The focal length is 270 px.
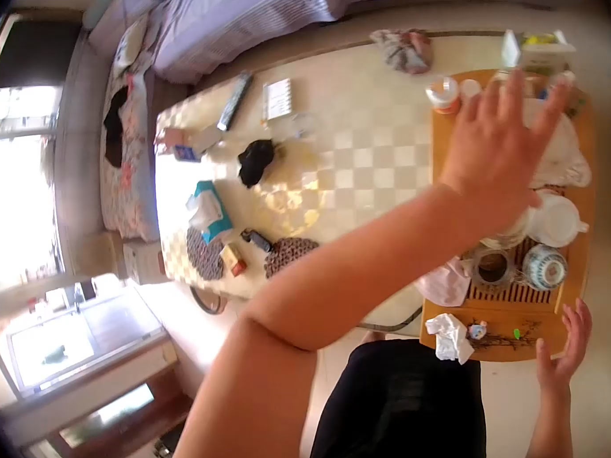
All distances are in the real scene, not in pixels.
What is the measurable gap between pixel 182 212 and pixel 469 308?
94.6cm

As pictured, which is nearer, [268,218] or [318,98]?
[318,98]

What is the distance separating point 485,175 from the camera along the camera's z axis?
15.5 cm

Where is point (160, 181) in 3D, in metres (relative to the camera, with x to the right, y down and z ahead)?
(-0.615, -0.186, 1.006)

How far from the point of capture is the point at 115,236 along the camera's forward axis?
1.581 metres

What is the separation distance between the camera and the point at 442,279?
1.474ft

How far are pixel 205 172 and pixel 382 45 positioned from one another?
647 millimetres

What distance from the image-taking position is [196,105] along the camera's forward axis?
850mm

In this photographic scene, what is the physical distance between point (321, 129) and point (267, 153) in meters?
0.146

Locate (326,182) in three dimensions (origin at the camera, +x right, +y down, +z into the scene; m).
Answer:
(0.047, -0.107, 0.623)

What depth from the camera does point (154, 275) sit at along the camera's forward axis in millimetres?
1447

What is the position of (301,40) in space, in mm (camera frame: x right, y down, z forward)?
(-66, -869, 1051)

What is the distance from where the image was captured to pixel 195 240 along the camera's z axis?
913 mm

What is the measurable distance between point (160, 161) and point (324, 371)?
1264 millimetres

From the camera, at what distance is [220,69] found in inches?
49.38

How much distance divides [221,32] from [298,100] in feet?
2.403

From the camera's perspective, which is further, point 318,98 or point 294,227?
point 294,227

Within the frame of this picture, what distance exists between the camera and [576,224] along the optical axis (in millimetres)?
251

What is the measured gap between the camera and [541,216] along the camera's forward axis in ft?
0.902

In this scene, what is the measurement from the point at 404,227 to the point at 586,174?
36.0cm
